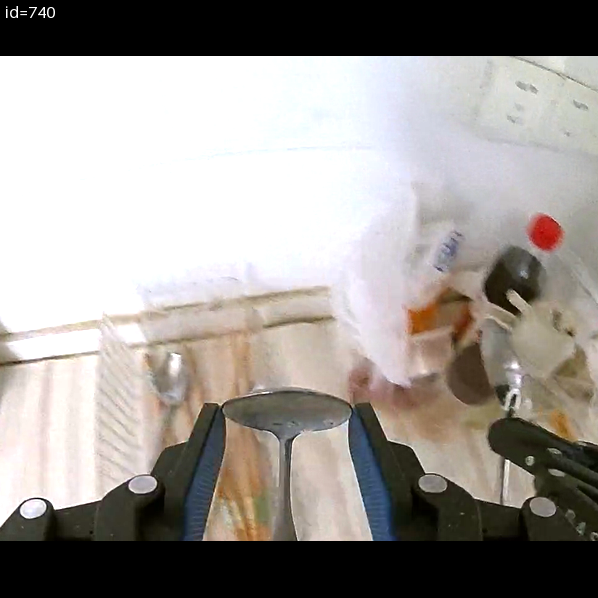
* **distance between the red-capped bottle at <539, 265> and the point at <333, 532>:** 0.32 m.
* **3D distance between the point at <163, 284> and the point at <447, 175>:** 0.30 m.
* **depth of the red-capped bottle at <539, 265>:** 0.31 m.
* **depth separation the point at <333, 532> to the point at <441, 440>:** 0.06 m.
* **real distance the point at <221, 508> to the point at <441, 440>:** 0.24 m.
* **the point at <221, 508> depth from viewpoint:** 0.31 m.
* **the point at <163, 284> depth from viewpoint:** 0.36 m.
